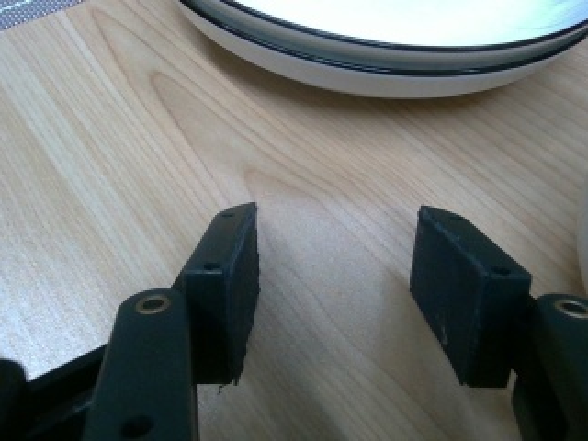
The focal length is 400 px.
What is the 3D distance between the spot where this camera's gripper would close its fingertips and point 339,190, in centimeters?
2.2

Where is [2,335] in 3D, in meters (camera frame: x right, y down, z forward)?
(-0.073, 0.029, 0.099)

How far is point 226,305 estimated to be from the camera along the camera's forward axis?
68mm

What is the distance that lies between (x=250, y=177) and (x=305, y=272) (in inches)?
1.45

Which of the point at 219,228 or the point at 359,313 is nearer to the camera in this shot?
the point at 219,228

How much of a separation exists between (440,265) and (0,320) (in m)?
0.11

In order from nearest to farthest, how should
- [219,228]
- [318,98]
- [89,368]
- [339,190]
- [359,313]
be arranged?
[89,368]
[219,228]
[359,313]
[339,190]
[318,98]

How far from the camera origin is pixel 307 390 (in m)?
0.10

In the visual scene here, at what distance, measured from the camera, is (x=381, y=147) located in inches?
5.36

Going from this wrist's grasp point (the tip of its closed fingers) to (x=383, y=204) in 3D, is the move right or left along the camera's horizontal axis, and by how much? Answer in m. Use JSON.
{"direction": "right", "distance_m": 0.018}

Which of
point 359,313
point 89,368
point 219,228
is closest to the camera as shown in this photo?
point 89,368

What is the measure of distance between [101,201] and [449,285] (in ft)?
0.33

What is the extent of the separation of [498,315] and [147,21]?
0.17 meters

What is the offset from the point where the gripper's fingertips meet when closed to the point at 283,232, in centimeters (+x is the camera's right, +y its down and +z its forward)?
(-1.3, -0.3, 0.6)

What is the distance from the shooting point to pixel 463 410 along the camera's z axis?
9.5 cm

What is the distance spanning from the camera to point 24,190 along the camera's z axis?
0.12 meters

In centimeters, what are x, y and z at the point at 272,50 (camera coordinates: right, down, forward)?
(-0.6, -4.8, 11.2)

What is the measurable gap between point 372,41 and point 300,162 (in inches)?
1.73

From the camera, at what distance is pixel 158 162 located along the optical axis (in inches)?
5.08

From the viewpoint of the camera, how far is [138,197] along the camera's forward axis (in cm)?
12.2

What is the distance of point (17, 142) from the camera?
5.14 inches

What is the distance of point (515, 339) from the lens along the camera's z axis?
68 millimetres

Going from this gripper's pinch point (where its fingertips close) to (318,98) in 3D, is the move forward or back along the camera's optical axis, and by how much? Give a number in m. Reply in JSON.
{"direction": "forward", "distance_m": 0.035}

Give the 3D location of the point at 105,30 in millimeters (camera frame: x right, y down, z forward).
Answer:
(-77, -78, 162)

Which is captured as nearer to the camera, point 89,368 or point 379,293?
point 89,368

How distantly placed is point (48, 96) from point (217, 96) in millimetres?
60

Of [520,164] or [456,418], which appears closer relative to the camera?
[456,418]
